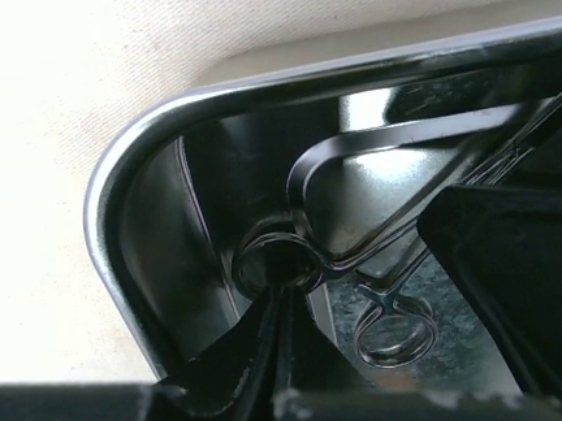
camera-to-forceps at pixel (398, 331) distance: 16.5 cm
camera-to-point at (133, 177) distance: 9.4 cm
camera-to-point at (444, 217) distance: 11.5 cm
